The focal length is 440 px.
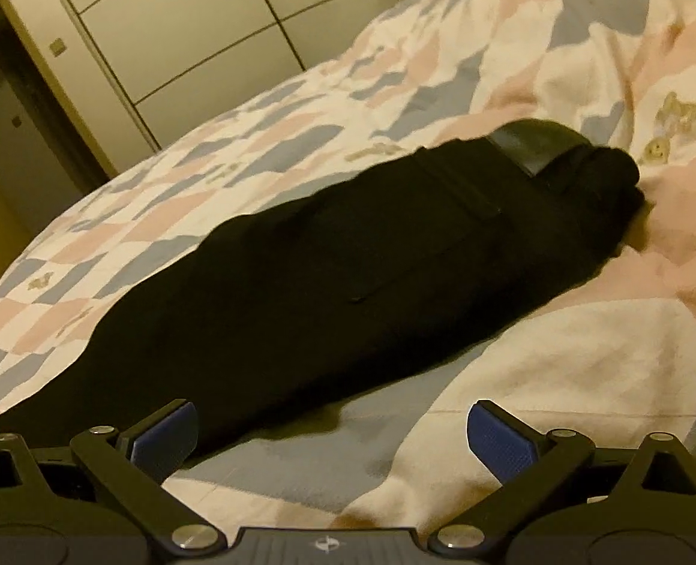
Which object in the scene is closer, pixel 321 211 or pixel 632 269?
pixel 632 269

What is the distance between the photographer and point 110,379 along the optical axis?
1.066 feet

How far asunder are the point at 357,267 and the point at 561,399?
147 mm

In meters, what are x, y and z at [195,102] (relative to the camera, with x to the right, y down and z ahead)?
(-0.801, -0.970, 2.149)

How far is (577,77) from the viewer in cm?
37.3

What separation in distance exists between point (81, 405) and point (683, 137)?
1.751 feet

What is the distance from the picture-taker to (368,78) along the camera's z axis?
0.879 meters

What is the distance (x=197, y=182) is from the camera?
80.5cm

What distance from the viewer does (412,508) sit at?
0.180 metres

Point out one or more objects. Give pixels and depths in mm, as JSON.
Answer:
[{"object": "bed", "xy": [603, 366], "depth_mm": 186}]

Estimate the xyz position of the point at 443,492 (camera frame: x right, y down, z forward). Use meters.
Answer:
(0.043, 0.092, 0.178)

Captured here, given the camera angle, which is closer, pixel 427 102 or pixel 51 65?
pixel 427 102

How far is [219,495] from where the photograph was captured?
0.217 metres

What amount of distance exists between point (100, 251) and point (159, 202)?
15.6cm

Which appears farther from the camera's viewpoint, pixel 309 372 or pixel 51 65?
pixel 51 65

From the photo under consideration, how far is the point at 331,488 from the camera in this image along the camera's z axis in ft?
0.659

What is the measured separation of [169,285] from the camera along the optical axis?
1.185ft

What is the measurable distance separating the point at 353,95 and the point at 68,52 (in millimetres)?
1997
